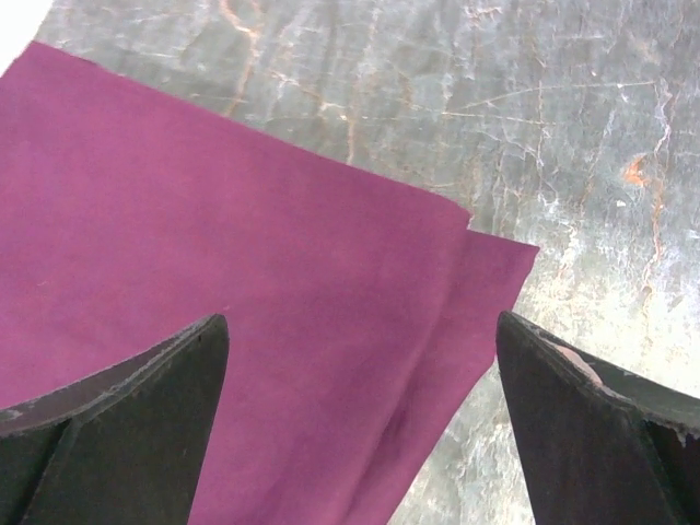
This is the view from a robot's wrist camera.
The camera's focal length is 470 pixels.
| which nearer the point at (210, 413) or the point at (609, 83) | point at (210, 413) |
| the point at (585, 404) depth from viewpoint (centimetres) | 9 |
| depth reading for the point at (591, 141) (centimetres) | 28 |
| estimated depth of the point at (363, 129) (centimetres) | 31 |
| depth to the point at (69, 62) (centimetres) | 29 |
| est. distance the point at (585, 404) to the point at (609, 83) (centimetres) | 26 |
